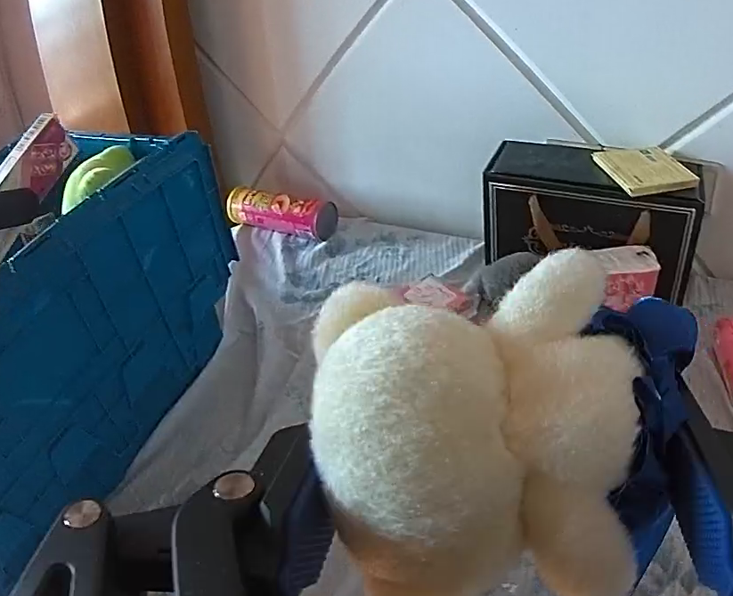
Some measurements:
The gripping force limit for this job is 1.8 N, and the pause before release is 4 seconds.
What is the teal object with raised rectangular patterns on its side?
A plastic crate.
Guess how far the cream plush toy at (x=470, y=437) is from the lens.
3.3 inches
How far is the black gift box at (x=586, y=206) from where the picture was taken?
24.4 inches
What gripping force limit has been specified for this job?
The specified gripping force limit is 1.8 N.
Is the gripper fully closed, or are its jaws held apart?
Open, with its jaws apart.
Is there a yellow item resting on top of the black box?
Yes, there is.
